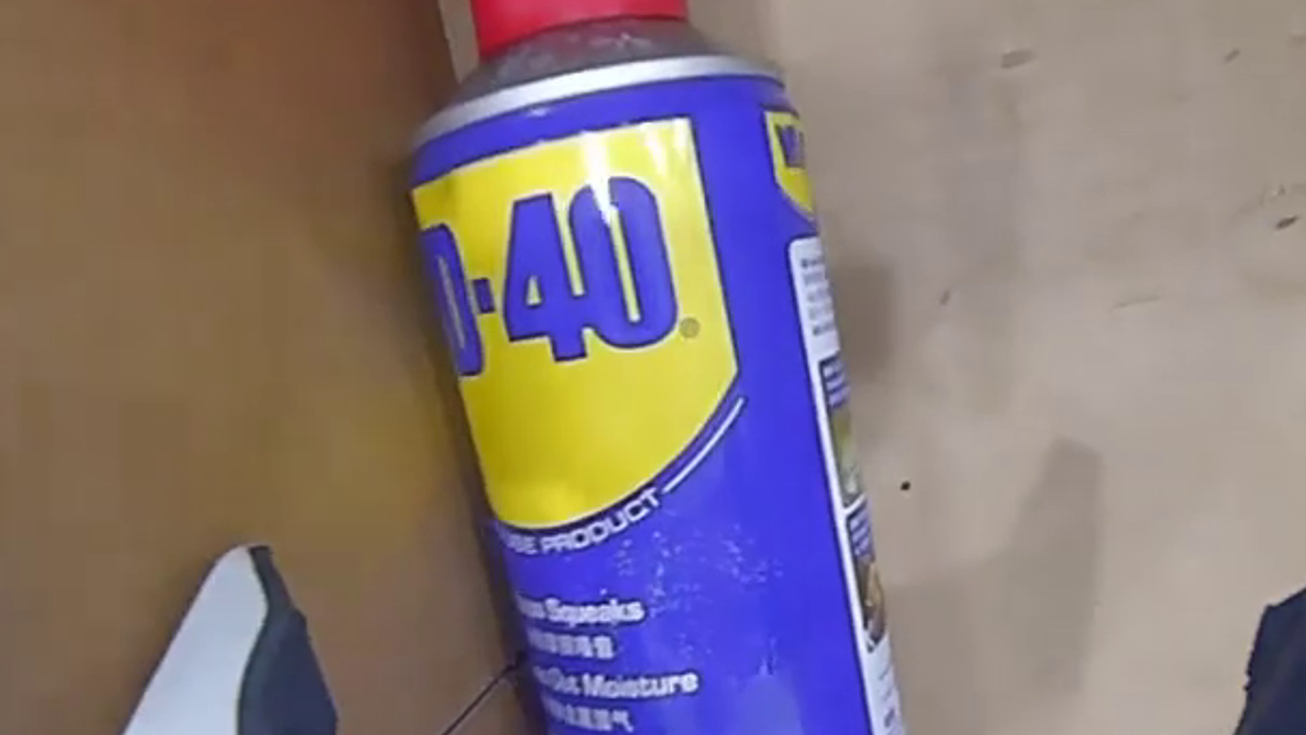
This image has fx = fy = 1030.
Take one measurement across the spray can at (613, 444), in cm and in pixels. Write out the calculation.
True size ~ 6.0 cm
Opposite edges: (482, 468), (846, 402)
Size in pixels = sqrt((846 - 482)**2 + (468 - 402)**2) = 370 px
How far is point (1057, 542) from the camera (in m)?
0.21
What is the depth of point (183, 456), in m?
0.12
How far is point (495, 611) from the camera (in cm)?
19.6
